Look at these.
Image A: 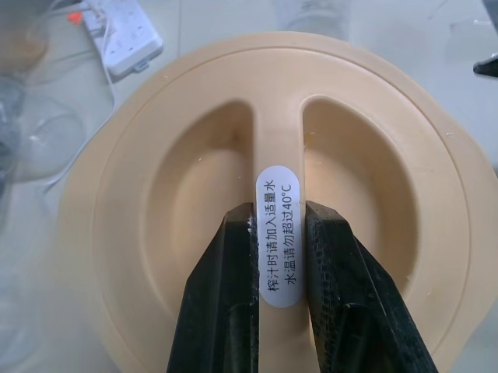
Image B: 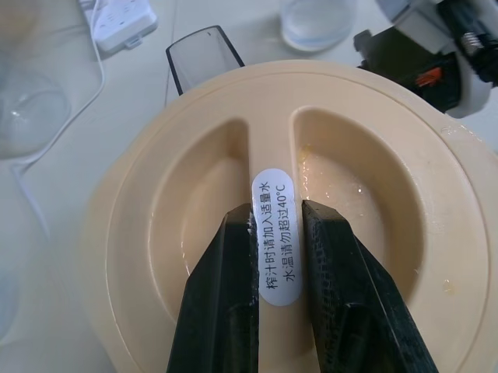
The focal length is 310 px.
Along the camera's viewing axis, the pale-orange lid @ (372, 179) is 11.2 cm out.
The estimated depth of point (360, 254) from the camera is 6.8 cm.
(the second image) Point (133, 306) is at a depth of 9.6 cm.
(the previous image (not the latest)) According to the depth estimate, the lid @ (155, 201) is 11.2 cm from the camera.
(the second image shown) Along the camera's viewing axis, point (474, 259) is 8.5 cm out.
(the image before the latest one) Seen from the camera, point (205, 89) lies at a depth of 11.6 cm.
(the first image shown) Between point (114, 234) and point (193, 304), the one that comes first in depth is point (193, 304).
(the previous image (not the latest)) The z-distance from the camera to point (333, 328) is 6.5 cm.
